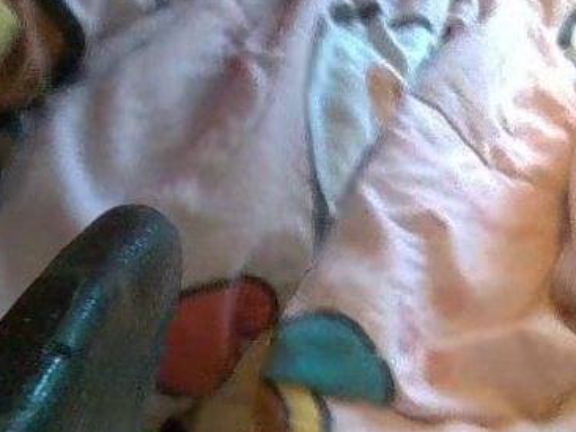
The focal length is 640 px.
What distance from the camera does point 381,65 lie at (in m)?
0.31

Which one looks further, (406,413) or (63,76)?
(63,76)

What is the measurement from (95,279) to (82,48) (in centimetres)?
20.3

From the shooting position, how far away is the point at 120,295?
3.07 inches

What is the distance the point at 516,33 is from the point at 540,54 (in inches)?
0.87

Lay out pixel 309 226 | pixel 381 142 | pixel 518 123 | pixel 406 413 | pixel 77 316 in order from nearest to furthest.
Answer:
pixel 77 316
pixel 406 413
pixel 309 226
pixel 381 142
pixel 518 123

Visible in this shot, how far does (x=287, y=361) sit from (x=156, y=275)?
142 millimetres

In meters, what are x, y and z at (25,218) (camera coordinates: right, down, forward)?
(-0.088, 0.001, 0.220)

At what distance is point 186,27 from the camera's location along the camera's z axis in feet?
0.92

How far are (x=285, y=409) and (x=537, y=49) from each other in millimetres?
328

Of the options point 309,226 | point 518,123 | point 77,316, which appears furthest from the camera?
point 518,123

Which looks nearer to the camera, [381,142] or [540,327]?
[540,327]

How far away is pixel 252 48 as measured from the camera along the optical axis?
0.28 meters

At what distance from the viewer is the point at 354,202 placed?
0.894 ft

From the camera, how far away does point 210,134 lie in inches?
9.87

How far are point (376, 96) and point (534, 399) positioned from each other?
153 mm

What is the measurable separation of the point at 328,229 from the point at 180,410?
102mm

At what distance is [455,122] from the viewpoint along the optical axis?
0.33 metres

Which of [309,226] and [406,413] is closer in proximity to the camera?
[406,413]

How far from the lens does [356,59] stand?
12.01 inches

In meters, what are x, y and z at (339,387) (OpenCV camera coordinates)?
(0.017, 0.059, 0.220)

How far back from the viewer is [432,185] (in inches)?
11.51

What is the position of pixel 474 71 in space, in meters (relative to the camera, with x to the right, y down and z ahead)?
(0.107, -0.083, 0.359)
